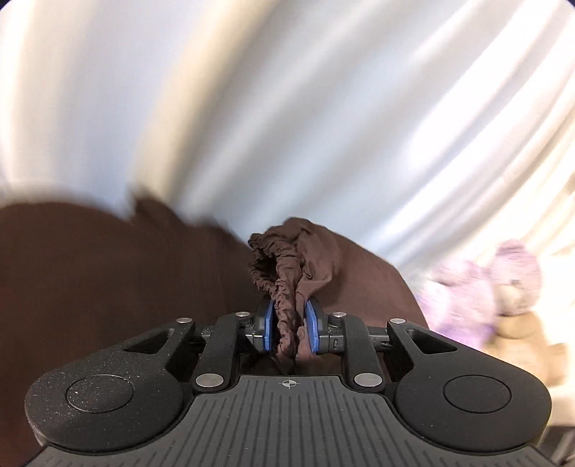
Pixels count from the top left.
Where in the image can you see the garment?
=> x=107, y=280
